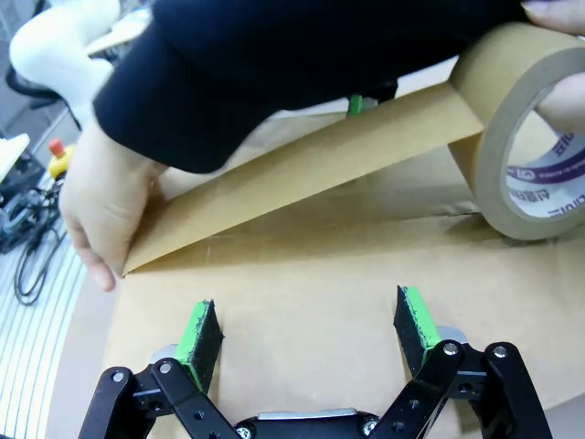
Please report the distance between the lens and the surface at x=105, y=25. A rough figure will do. 18 in.
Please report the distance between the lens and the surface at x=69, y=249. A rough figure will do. 22 in.
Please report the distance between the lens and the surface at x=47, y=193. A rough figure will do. 24 in.
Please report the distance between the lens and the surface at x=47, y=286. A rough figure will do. 20 in.
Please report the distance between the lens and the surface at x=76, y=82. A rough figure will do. 17 in.
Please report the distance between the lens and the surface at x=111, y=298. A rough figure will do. 12 in.
